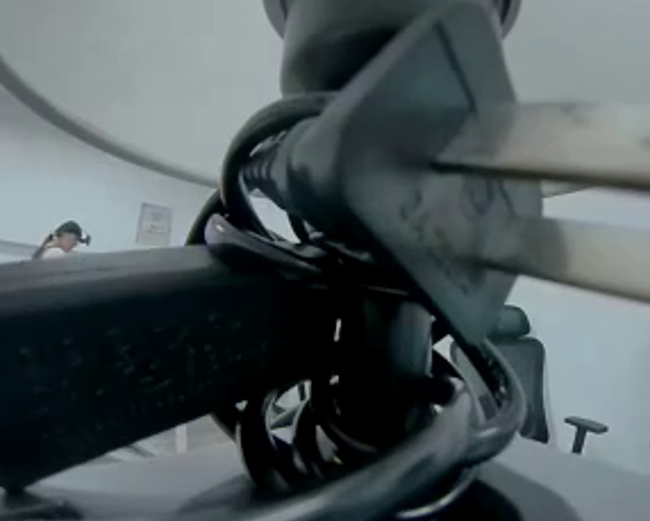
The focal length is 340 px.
(1) I'd like the distance from the camera to the spot at 578,337.
Solution: 4.6 feet.
(2) I'd like the distance from the camera to the spot at 119,212.
Solution: 14.3 feet.
(3) I'd like the distance from the camera to the spot at 96,224.
Solution: 13.6 feet.
(4) I'd like the distance from the camera to the spot at 601,353.
Solution: 4.2 feet.
(5) I'd like the distance from the camera to the spot at 555,317.
Solution: 4.9 feet.
